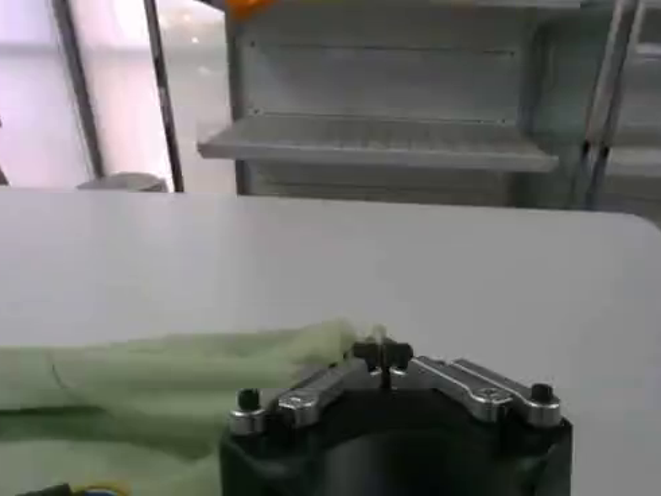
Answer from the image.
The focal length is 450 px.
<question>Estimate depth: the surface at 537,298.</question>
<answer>Somewhere near 377 mm.</answer>
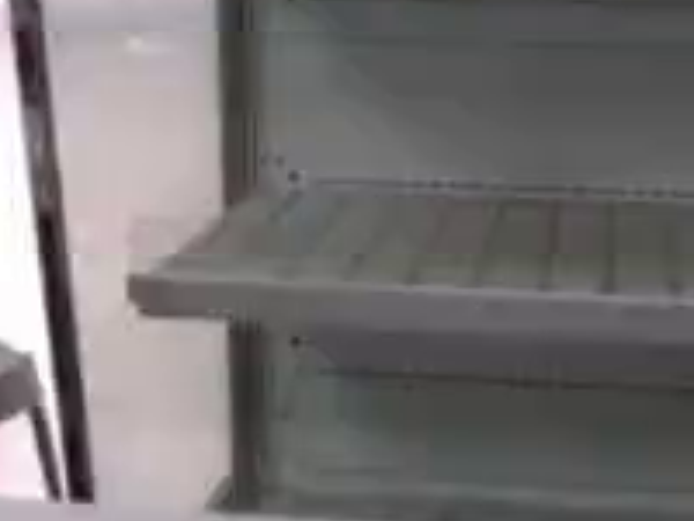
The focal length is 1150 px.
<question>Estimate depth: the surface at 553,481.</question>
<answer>Somewhere near 1359 mm.</answer>
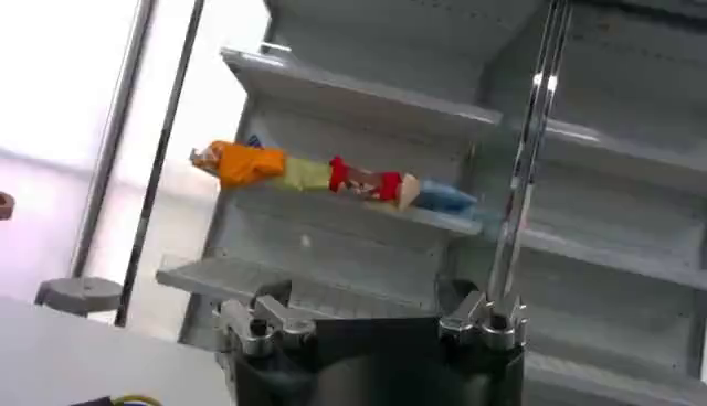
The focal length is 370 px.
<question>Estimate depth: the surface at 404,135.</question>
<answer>Somewhere near 1435 mm.</answer>
